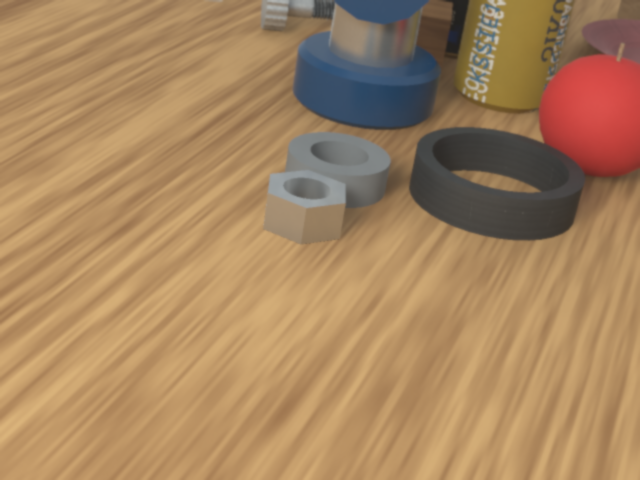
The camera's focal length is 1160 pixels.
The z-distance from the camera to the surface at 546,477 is 43 cm.
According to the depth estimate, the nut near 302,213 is 56 cm from the camera.
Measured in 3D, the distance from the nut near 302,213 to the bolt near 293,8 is 33 cm.
